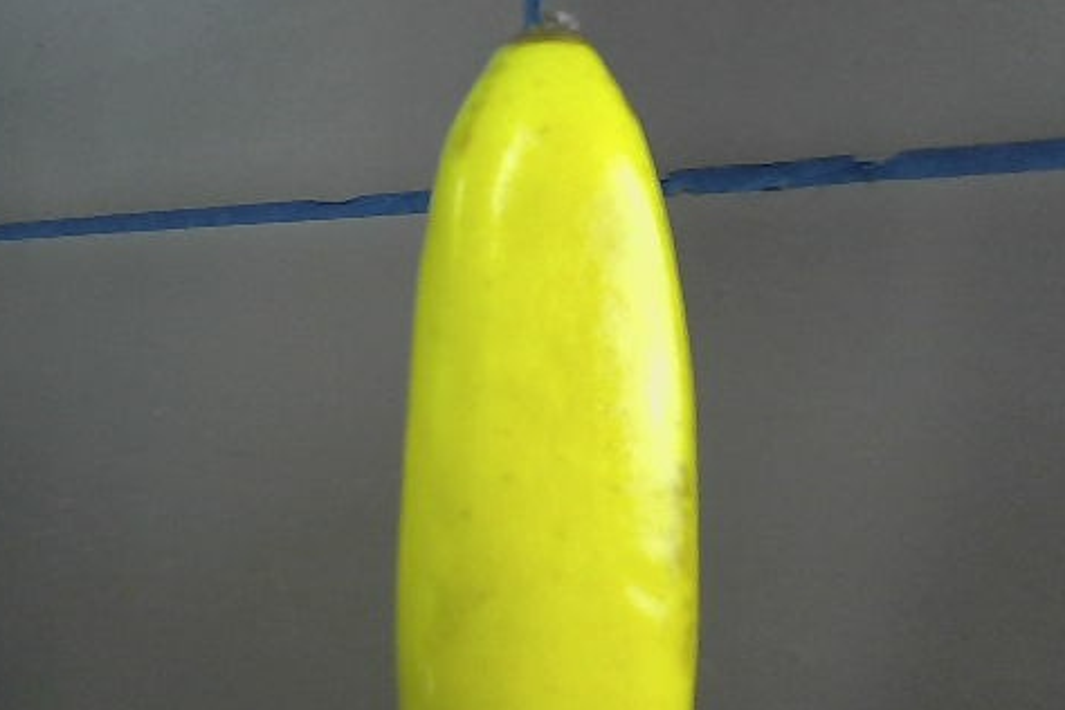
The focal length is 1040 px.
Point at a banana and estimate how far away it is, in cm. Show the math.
Location: (549, 574)
Endpoints: (407, 433), (693, 433)
Apparent size = 693 - 407 = 286 px
Real size ≈ 3.5 cm
Depth = focal length * real size / apparent size = 1040 * 3.5 / 286 = 12.7 cm
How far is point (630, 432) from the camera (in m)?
0.120
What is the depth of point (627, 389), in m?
0.122
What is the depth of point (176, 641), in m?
0.489
